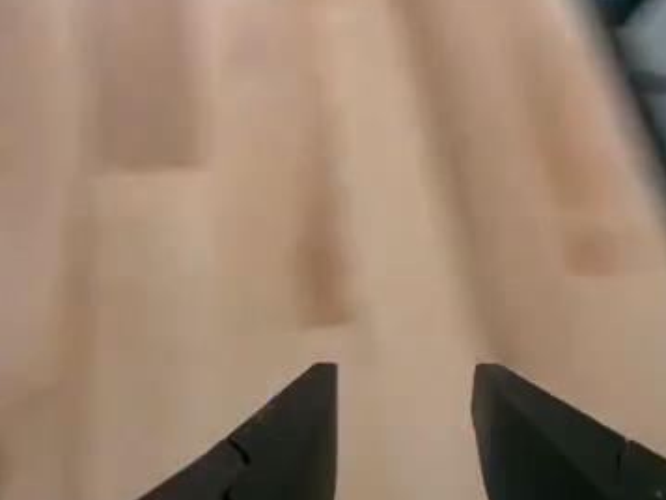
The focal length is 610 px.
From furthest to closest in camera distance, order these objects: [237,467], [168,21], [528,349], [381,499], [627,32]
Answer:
[627,32] > [168,21] > [528,349] > [381,499] > [237,467]

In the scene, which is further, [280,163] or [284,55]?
[284,55]

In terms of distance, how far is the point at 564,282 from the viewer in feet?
0.714

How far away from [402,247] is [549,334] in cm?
6.0

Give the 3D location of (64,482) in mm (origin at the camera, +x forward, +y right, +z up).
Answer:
(164, -73, -64)

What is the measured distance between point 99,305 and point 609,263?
0.181 m

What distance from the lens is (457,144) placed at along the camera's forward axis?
243mm

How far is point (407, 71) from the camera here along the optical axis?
0.259m

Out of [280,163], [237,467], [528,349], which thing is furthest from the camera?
[280,163]

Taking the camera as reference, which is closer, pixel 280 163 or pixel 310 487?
pixel 310 487

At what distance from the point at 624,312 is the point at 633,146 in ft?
0.272

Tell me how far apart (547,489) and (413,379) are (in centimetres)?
12.0

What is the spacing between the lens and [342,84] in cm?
25.0

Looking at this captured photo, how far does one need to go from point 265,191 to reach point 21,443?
0.110m

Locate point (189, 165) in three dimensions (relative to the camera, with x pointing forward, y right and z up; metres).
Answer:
(0.220, -0.051, 0.030)

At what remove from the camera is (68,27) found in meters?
0.243

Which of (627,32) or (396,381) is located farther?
(627,32)

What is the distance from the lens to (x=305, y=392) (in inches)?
3.52

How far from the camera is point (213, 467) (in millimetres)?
65

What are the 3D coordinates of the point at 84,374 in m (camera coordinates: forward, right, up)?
(0.179, -0.073, -0.037)

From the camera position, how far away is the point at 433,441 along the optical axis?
0.182 m

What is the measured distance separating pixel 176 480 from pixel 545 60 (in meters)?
0.265

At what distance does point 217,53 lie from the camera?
0.248m
